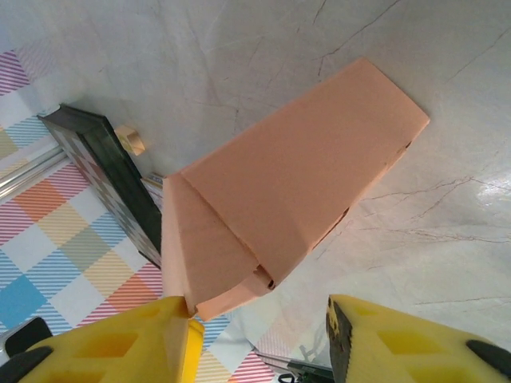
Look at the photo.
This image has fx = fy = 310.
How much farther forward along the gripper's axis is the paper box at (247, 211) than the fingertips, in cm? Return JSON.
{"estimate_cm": 1.3}
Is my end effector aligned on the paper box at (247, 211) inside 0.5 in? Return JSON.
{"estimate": false}
